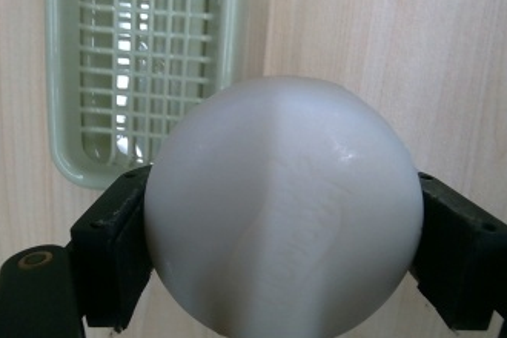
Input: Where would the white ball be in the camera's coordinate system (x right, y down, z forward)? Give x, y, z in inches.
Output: (0.3, 0.3, 2.7)
